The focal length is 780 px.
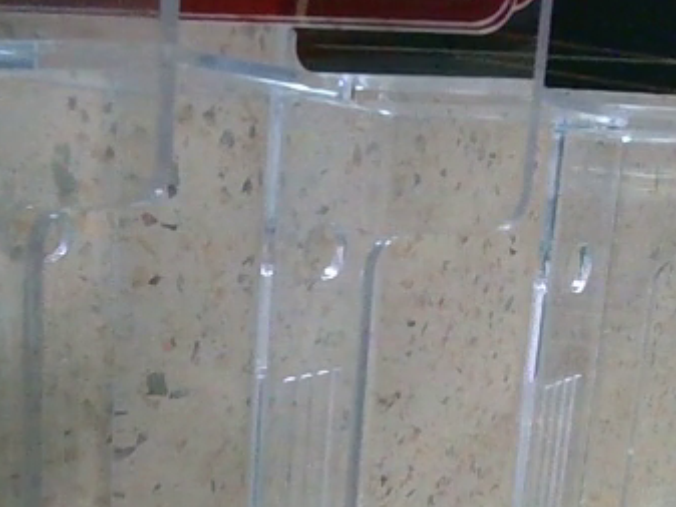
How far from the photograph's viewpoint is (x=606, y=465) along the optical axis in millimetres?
252

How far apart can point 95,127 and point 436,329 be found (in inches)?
3.40

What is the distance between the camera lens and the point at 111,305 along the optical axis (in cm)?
10.3

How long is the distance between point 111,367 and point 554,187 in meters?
0.127

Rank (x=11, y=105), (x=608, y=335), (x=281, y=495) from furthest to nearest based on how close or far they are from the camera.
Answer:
(x=608, y=335) → (x=281, y=495) → (x=11, y=105)

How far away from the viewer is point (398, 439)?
0.157 m

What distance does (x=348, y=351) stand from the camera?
0.462 feet

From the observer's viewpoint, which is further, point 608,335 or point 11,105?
point 608,335

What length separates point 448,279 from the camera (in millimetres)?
163

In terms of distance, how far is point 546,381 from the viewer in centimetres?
20.8

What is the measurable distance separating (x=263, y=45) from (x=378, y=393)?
0.068m

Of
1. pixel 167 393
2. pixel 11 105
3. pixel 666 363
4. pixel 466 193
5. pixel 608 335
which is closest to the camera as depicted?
pixel 11 105

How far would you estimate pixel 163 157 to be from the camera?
0.350 ft

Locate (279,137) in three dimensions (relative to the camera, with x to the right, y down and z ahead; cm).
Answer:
(-0.9, -1.8, 12.2)

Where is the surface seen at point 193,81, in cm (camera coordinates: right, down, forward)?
(-1.9, -2.3, 10.9)

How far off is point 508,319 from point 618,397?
90 millimetres

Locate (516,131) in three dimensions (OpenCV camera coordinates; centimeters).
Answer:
(4.1, -2.8, 17.6)

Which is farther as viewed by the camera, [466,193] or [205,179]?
[466,193]

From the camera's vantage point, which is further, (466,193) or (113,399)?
(466,193)

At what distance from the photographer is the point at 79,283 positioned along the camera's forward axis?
0.327 ft

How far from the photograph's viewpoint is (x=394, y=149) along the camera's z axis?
144mm

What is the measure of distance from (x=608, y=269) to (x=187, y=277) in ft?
0.513

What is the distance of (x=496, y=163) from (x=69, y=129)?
101 millimetres
